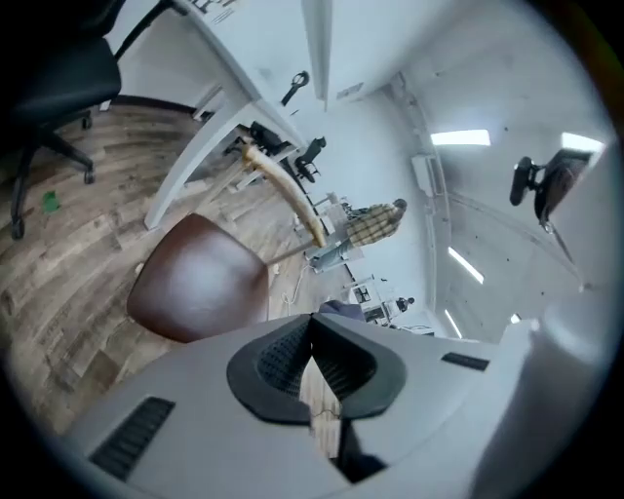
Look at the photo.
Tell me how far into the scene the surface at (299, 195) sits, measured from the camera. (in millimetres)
439 mm.
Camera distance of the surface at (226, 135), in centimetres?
Looks like 139 cm.
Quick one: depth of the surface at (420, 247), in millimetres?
3786 mm.
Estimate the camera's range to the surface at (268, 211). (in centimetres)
166 cm.
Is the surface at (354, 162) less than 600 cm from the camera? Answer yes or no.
yes
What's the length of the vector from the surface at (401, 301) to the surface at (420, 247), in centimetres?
I'd say 179 cm.
